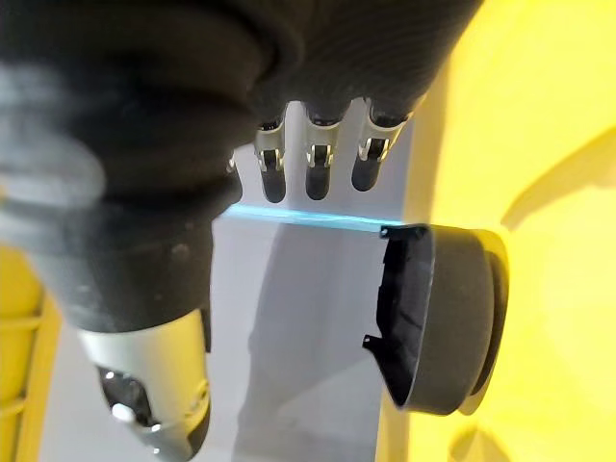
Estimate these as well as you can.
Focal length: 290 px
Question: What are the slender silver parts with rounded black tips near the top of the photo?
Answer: Robotic fingers

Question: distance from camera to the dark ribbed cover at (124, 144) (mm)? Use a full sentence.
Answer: Measured from the camera, the dark ribbed cover at (124, 144) is 38 millimeters away.

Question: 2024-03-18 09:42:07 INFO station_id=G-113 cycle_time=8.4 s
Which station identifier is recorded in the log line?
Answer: The recorded station identifier is G-113.

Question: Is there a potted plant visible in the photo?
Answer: No, there is not.

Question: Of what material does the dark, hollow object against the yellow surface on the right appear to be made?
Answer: It appears to be made of plastic.

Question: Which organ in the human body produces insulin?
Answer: The pancreas

